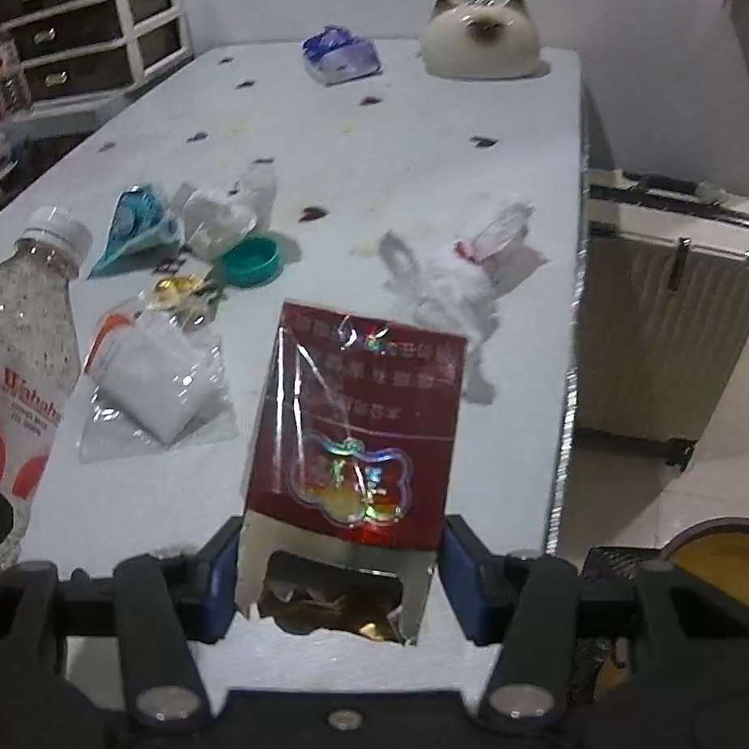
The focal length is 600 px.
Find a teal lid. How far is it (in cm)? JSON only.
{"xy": [252, 261], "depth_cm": 50.9}
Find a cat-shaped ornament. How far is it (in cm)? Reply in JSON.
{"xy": [478, 38], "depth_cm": 72.5}
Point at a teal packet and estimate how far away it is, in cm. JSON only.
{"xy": [138, 224], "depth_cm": 51.7}
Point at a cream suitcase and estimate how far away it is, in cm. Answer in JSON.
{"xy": [668, 321], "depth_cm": 92.6}
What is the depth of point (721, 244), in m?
0.803
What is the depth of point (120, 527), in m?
0.347
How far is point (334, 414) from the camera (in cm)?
13.7
